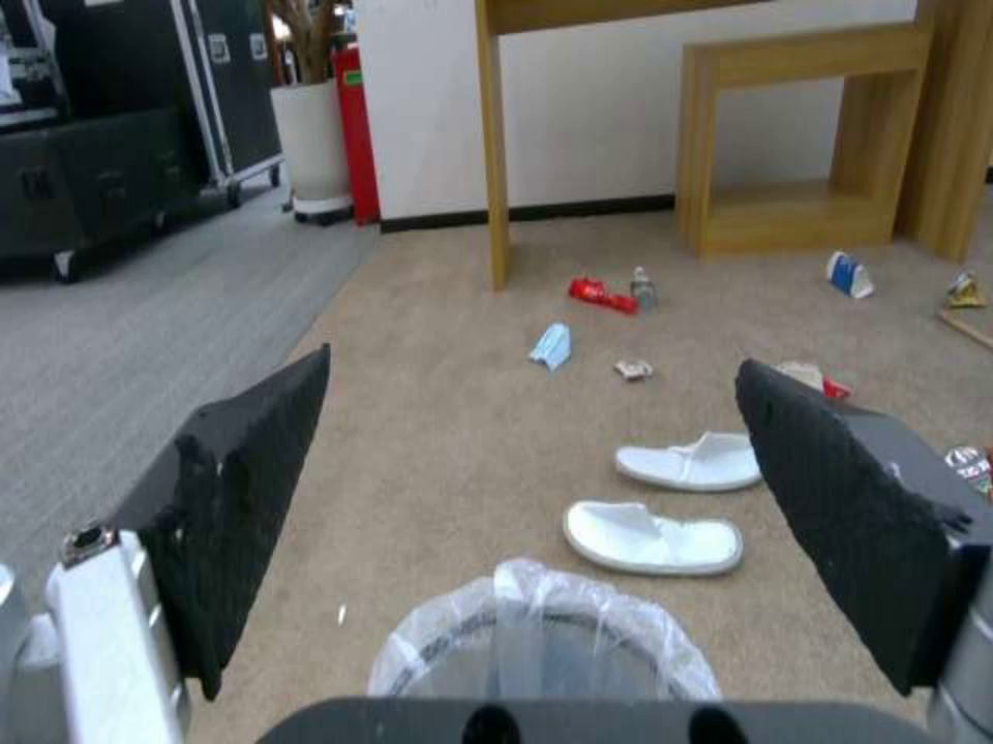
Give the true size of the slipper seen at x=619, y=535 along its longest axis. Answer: 25.6 centimetres
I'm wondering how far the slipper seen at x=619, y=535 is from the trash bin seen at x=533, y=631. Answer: 41.5 centimetres
